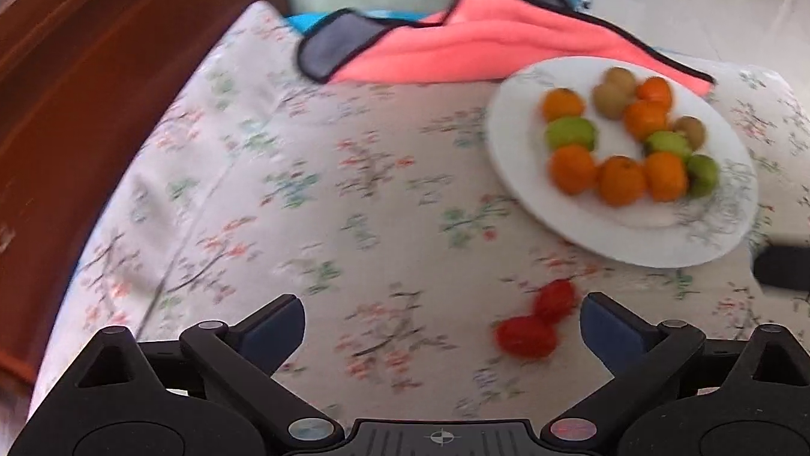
The camera is separated from the red fruit at (524, 337) by 0.203 m.
The distance of the red fruit at (524, 337) from the white plate at (687, 232) is about 0.130 m.
The range from the camera to the white plate is 0.248 m.
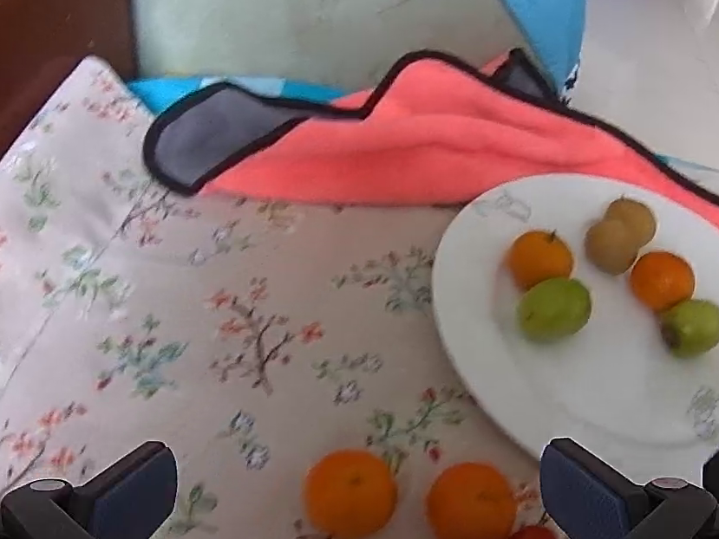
The camera is separated from the white plate by 0.270 m.
The distance of the orange at (351, 490) from the white plate at (655, 412) is about 0.148 m.
The range from the camera to the orange at (351, 490) is 0.217 m.
